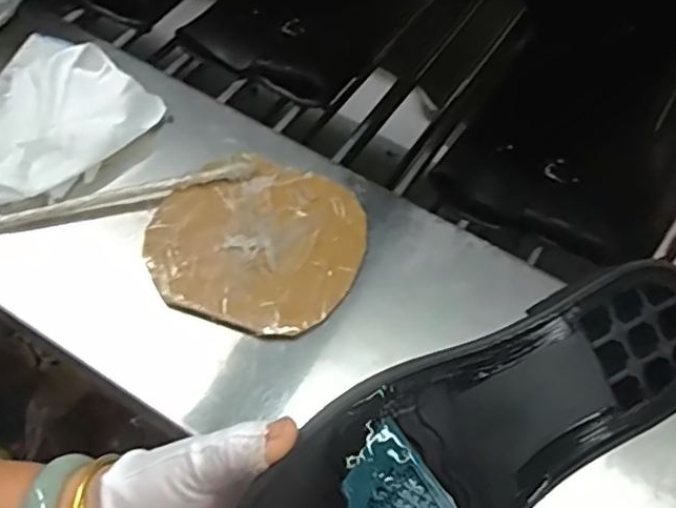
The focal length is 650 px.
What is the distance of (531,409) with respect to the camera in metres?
0.270

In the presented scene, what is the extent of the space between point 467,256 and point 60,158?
0.317 metres

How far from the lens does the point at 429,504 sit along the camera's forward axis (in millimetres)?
229

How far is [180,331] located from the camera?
943 mm

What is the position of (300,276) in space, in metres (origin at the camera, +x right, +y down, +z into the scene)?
(-0.027, 0.016, 0.468)

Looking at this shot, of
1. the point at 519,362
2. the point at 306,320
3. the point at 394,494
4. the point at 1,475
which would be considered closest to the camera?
the point at 394,494

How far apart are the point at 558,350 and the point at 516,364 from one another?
0.79 inches

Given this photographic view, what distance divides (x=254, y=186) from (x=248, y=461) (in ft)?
0.961

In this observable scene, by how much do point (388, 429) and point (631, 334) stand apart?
0.122m

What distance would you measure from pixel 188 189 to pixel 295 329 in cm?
14.3

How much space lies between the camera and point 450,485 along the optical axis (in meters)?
0.261

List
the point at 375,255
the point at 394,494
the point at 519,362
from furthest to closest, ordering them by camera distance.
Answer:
the point at 375,255 > the point at 519,362 > the point at 394,494

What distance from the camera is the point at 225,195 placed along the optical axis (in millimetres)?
504

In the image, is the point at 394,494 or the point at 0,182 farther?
the point at 0,182

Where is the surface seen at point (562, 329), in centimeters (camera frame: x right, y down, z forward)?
(9.7, 3.3, 27.5)

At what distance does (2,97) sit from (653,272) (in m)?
0.486

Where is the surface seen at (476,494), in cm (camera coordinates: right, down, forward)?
(5.7, 9.9, 26.2)

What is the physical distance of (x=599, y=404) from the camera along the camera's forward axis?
0.276 metres

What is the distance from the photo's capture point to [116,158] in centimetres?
54.3

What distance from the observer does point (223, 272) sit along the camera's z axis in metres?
0.467

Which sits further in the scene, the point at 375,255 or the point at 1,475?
the point at 375,255

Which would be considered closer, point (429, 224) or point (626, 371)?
point (626, 371)

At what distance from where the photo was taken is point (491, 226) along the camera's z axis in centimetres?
54.0
